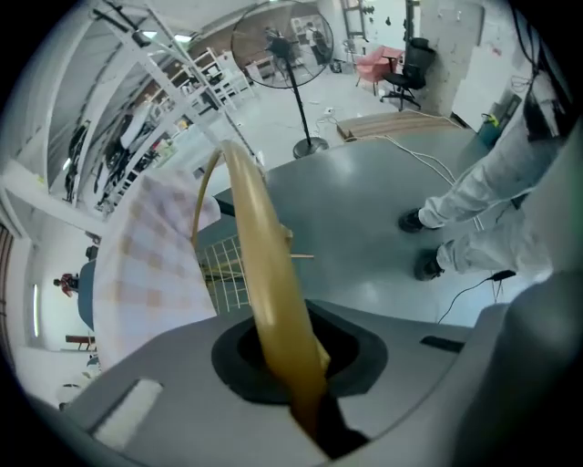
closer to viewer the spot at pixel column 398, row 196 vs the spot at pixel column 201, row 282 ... spot at pixel column 201, row 282
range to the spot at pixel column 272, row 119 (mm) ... 1884
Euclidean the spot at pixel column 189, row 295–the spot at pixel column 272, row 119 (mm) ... 2577
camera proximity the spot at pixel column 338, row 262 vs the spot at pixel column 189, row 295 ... spot at pixel column 189, row 295
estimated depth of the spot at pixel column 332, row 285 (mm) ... 667
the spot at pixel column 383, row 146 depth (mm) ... 838
